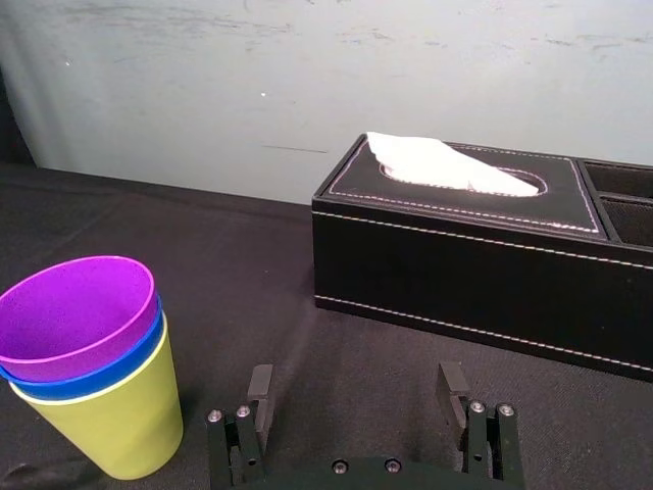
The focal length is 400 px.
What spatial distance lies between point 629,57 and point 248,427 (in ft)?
1.964

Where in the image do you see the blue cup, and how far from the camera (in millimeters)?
(99, 374), 151 millimeters

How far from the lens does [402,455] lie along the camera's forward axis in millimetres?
218

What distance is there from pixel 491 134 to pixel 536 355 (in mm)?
406

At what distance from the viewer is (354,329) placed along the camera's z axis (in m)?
0.294

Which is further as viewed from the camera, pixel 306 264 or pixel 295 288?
pixel 306 264

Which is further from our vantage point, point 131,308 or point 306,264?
point 306,264

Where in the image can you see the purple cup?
[77,309]

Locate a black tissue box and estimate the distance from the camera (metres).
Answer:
(459, 256), 0.246 metres

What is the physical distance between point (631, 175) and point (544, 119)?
0.291 m

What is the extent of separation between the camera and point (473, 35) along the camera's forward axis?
0.521 m

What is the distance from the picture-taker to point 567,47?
49.7 centimetres

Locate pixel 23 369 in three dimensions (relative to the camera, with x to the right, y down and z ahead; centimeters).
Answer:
(-10.9, 4.2, 14.1)

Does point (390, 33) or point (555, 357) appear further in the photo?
point (390, 33)

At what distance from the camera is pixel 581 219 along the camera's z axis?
23.3cm

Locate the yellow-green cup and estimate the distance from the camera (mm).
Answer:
(117,430), 173 mm

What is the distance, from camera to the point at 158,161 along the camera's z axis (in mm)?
810

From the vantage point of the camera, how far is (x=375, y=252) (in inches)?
10.44

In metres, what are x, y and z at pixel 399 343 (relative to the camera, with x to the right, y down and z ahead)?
(0.048, 0.065, 0.283)

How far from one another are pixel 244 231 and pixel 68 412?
0.259 meters

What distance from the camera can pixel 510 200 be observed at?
0.829ft
